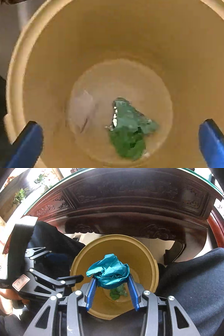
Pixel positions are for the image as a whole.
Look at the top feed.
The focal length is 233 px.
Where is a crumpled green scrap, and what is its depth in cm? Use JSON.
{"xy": [129, 130], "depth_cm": 43.3}
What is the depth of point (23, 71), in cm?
21.2
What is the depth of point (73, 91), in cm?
45.5
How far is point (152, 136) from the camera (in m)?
0.446
